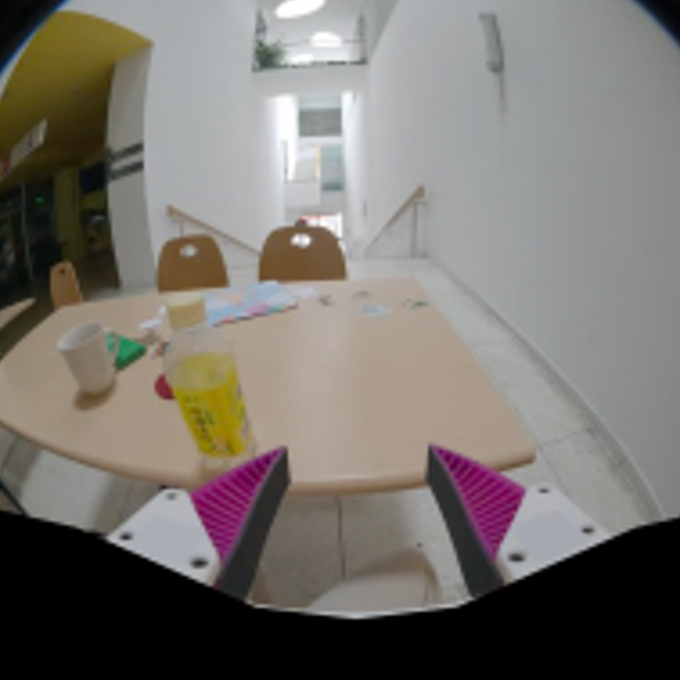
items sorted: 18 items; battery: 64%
Identify the one closer to the camera: point 429,152 or point 239,534.
point 239,534

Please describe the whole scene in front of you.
I'm facing a light wooden table with a bottle with a yellow label, a white mug, something green and some colourful flat items on it. Brown chairs stand around the far side, and beyond them are white walls and handrails. My gripper's two fingers are open at the bottom of the view.

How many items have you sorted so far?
I have sorted 18 items so far.

depth from camera for point 106,350
379 millimeters

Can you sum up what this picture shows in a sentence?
A wooden table holds a yellow-labelled bottle, a white mug and some scattered small items, with my gripper's two magenta-and-black fingers in front.

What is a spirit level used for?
A spirit level is used to check whether a surface is perfectly horizontal or vertical.

Is the light wooden table at pixel 350,383 at less than 210 millimeters from the camera?
no

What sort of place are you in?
I'm indoors, in a bright space with high white walls and a tiled floor.

